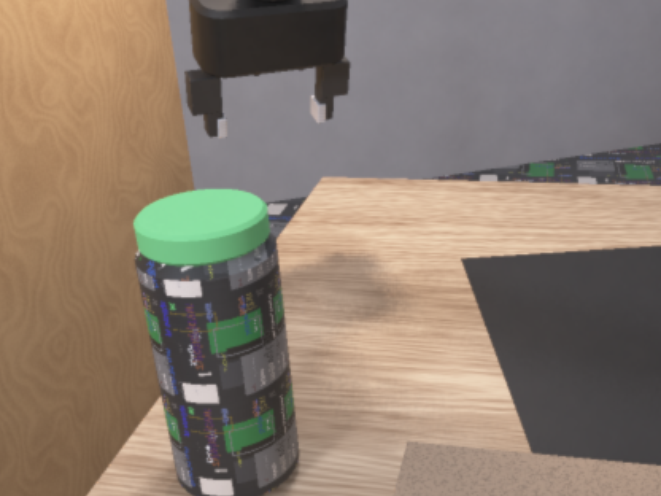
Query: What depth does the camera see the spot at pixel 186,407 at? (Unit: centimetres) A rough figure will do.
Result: about 38 centimetres
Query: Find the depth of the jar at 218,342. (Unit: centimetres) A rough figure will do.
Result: about 36 centimetres
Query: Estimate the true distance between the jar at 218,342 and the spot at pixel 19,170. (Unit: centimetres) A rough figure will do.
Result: about 33 centimetres
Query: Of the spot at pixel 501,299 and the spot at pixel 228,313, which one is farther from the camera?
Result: the spot at pixel 501,299
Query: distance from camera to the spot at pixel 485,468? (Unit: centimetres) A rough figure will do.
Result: about 38 centimetres
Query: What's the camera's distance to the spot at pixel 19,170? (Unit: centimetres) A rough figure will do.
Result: about 62 centimetres
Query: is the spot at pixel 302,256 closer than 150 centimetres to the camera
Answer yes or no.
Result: yes
